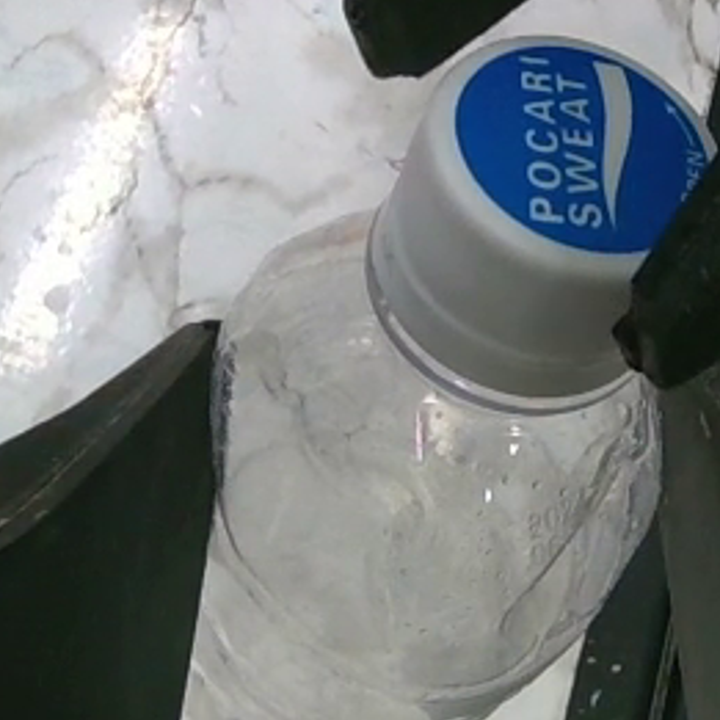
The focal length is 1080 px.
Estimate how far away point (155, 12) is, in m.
0.37
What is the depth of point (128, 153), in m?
0.35
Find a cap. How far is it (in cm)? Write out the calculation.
Position in the image: (553, 158)
Edge pixels: (466, 379), (600, 49)
Size in pixels = sqrt((600 - 466)**2 + (379 - 49)**2) = 356 px
Actual size ~ 3.5 cm
Depth = focal length * actual size / size in pixels = 1080 * 3.5 / 356 = 10.6 cm
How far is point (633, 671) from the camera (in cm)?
35.6
